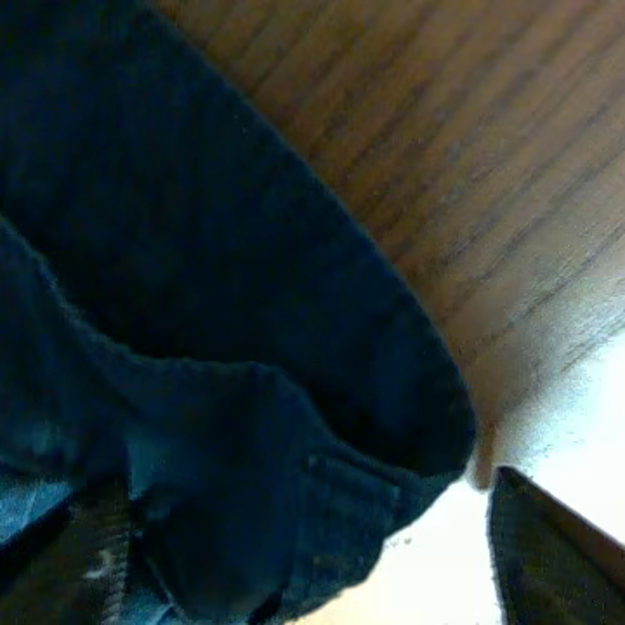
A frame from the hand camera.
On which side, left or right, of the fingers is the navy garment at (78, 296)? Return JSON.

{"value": "left"}

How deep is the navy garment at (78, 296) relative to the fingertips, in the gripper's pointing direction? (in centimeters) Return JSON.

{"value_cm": 1.3}

